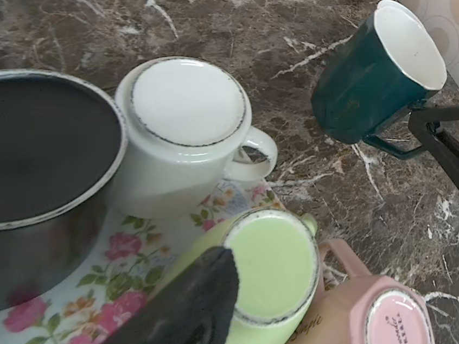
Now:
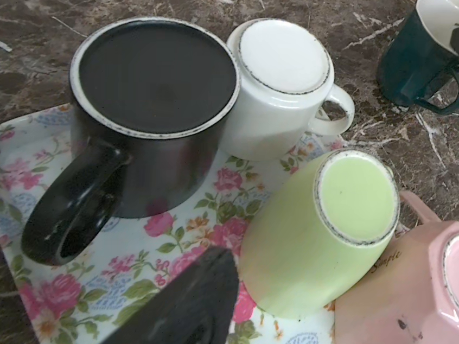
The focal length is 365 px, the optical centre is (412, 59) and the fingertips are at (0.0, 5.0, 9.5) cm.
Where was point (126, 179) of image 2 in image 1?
out of view
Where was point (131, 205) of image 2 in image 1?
out of view
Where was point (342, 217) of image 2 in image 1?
[248, 294]
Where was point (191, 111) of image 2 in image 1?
[56, 187]
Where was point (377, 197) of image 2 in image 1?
[292, 264]
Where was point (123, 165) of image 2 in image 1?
out of view
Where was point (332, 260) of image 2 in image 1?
out of view
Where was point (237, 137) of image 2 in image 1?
[131, 197]
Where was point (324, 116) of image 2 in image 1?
[244, 158]
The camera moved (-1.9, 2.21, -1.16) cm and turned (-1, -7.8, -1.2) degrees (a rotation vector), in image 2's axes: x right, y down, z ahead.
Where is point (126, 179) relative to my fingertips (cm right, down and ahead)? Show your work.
In image 1: out of view, so can't triangulate
Depth by eye ~ 20.0 cm
Right of the camera ~ -15.7 cm
Down from the camera ~ 6.1 cm
From the fingertips = (right, down, depth) - fingertips = (-15.7, 6.1, 20.0) - (0.0, 5.0, 9.5) = (-15.7, 1.1, 10.5) cm
If I closed now, would that point be between the fingertips? no
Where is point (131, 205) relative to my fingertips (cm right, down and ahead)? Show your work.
In image 1: out of view, so can't triangulate
Depth by eye ~ 22.3 cm
Right of the camera ~ -17.2 cm
Down from the camera ~ 8.4 cm
From the fingertips = (right, down, depth) - fingertips = (-17.2, 8.4, 22.3) - (0.0, 5.0, 9.5) = (-17.2, 3.4, 12.8) cm
If I closed now, would that point be between the fingertips? no
